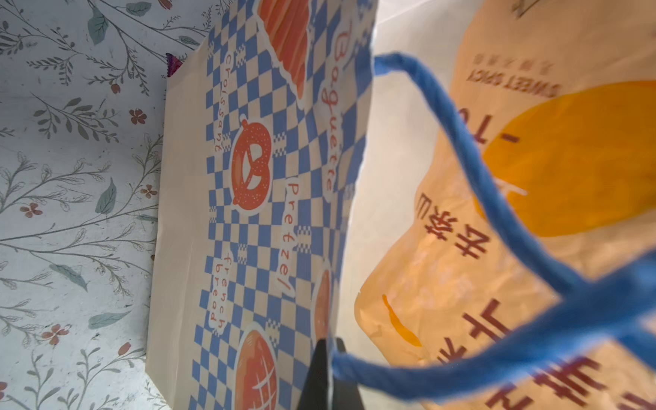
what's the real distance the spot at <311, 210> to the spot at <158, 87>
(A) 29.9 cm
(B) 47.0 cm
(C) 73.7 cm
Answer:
(A) 29.9 cm
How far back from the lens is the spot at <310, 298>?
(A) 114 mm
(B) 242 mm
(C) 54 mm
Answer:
(A) 114 mm
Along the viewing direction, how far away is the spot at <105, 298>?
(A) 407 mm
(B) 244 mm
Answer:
(B) 244 mm
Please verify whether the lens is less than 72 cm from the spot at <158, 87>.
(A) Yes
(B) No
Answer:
(A) Yes
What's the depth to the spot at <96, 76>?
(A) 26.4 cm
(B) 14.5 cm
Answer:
(A) 26.4 cm
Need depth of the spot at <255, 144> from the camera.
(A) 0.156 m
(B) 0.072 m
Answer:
(A) 0.156 m
